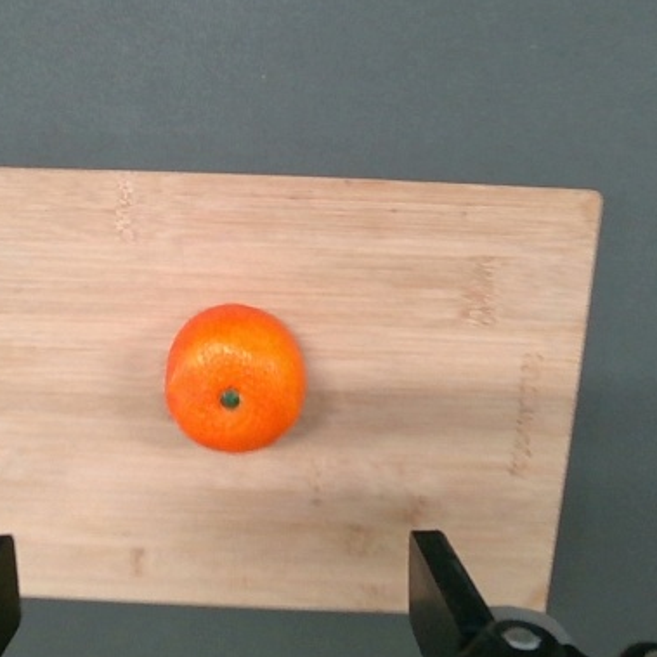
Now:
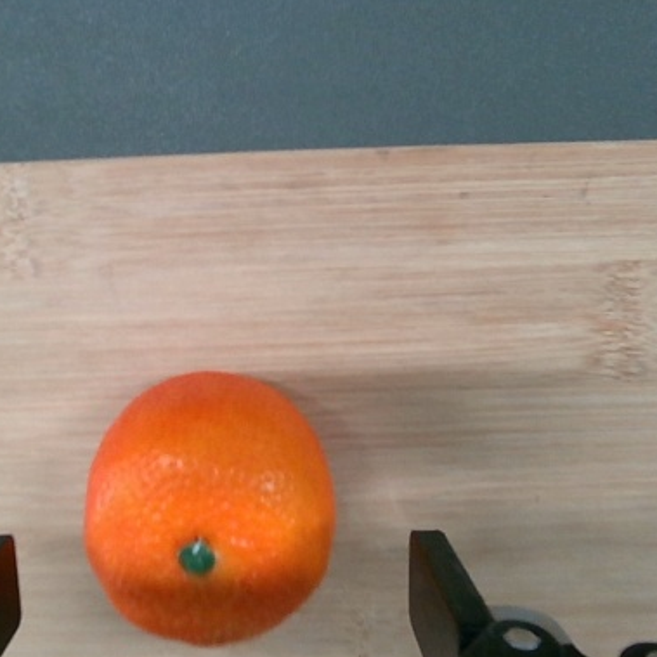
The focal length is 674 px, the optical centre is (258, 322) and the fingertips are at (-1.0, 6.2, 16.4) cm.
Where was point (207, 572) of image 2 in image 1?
[234, 407]
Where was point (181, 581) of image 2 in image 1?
[220, 411]
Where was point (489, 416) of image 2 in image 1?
[400, 344]
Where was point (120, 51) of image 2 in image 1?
[193, 105]
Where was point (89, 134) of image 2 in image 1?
[170, 155]
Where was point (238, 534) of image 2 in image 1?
[253, 388]
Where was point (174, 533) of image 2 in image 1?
[219, 385]
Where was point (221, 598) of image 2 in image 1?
[240, 422]
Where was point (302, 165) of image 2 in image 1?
[299, 185]
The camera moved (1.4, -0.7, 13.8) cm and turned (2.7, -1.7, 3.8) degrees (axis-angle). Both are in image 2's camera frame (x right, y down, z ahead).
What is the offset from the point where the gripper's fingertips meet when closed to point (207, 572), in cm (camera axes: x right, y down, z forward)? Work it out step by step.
In image 1: (234, 407)
Lens distortion: small
Without the rotation = (234, 407) rotated by (-2.7, 1.7, -3.8) degrees = (261, 440)
Shift in y = 440 − 572 = -132 px
Pixels from centre = 440 − 322 = 118 px
Depth = (focal length × move down − pixels from centre × move ahead) ÷ shift = (674 × (-0.7) − 118 × 13.8) ÷ (-132) = (-471.8 − 1628.4) ÷ (-132) = -2100.2 ÷ (-132) = 15.9 cm
Right of the camera = (x − centre x) × depth ÷ focal length = (207 − 258) × 15.9 ÷ 674 = -1.2 cm
Down from the camera = (y − centre y) × depth ÷ focal length = (572 − 322) × 15.9 ÷ 674 = 5.9 cm
Offset = (right, down, depth) − fingertips = (-1.2, 5.9, 15.9) − (-1.0, 6.2, 16.4) = (-0.2, -0.3, -0.5) cm
Is that point where the fingertips would close? yes
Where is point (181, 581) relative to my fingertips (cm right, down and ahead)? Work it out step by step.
In image 1: (220, 411)
Lens distortion: small
Without the rotation = (220, 411) rotated by (-2.7, 1.7, -3.8) degrees = (247, 445)
Shift in y = 445 − 581 = -136 px
Pixels from centre = 445 − 322 = 123 px
Depth = (focal length × move down − pixels from centre × move ahead) ÷ shift = (674 × (-0.7) − 123 × 13.8) ÷ (-136) = (-471.8 − 1697.4) ÷ (-136) = -2169.2 ÷ (-136) = 15.9 cm
Right of the camera = (x − centre x) × depth ÷ focal length = (181 − 258) × 15.9 ÷ 674 = -1.8 cm
Down from the camera = (y − centre y) × depth ÷ focal length = (581 − 322) × 15.9 ÷ 674 = 6.1 cm
Offset = (right, down, depth) − fingertips = (-1.8, 6.1, 15.9) − (-1.0, 6.2, 16.4) = (-0.8, -0.1, -0.5) cm
Is that point where the fingertips would close? yes
